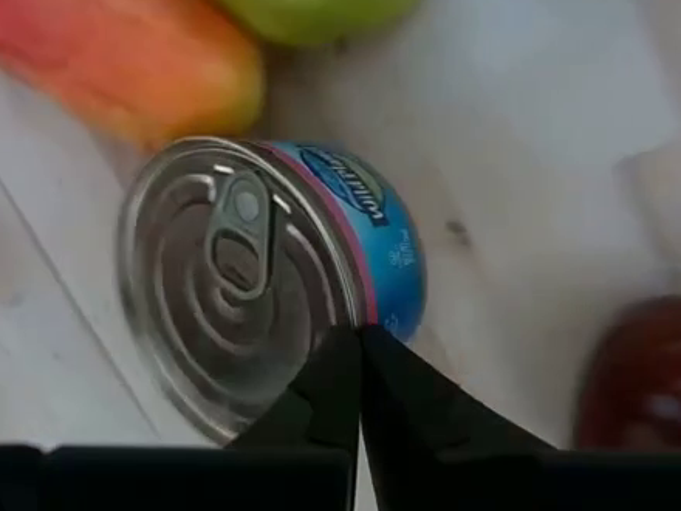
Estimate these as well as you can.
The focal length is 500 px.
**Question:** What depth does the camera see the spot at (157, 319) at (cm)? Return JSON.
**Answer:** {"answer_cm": 13.7}

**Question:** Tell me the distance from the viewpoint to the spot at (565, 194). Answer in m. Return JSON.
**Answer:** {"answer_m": 0.165}

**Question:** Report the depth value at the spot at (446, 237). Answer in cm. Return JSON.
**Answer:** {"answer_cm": 17.2}

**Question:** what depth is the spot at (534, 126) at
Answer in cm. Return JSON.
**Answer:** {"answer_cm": 16.0}

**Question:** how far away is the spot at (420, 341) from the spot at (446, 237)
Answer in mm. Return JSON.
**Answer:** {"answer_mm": 39}

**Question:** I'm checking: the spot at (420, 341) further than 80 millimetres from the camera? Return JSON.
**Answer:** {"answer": true}

